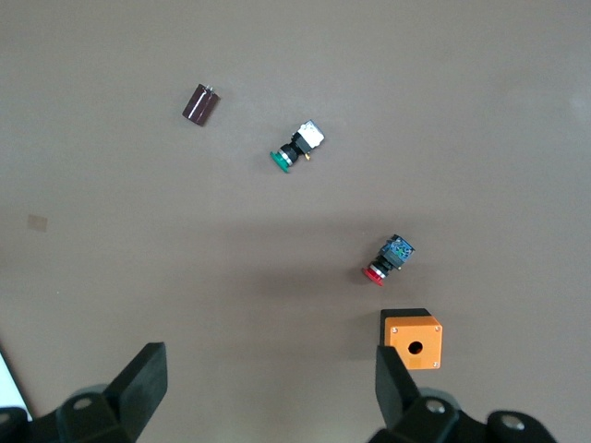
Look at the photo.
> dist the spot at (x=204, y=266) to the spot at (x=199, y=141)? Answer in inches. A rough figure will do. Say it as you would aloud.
Eight inches.
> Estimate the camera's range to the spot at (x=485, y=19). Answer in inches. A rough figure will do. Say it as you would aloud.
Twenty inches.
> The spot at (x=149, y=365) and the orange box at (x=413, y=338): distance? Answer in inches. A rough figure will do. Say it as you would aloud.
Eighteen inches.
